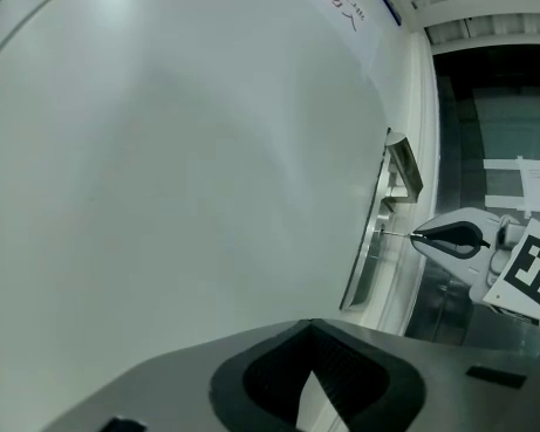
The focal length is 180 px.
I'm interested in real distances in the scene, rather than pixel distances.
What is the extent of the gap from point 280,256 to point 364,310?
21.7 cm

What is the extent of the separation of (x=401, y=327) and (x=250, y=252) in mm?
356

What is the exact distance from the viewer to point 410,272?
26.7 cm

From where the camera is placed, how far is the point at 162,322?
107 millimetres

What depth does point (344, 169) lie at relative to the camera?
20.7cm

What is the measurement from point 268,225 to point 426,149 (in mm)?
452

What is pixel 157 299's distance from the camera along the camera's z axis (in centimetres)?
10.7

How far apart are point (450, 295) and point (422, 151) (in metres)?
0.477

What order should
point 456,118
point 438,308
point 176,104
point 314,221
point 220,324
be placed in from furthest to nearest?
point 456,118 > point 438,308 > point 314,221 > point 220,324 > point 176,104

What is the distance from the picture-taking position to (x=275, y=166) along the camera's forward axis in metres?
0.154

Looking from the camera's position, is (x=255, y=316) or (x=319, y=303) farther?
(x=319, y=303)

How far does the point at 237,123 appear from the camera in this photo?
0.438ft

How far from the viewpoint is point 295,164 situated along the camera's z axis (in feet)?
0.543

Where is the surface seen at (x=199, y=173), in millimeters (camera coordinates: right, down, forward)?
(-49, -29, 122)

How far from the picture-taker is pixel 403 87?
1.083ft

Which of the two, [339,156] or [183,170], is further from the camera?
[339,156]

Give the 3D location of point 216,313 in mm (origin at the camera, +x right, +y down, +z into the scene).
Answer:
(-45, 75, 128)

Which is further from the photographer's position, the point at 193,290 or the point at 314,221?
the point at 314,221

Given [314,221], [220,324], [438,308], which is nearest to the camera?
[220,324]

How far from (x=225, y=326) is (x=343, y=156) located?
22.3 centimetres

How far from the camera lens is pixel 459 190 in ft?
1.395

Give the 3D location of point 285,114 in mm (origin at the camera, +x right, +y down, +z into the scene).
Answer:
(11, -95, 156)
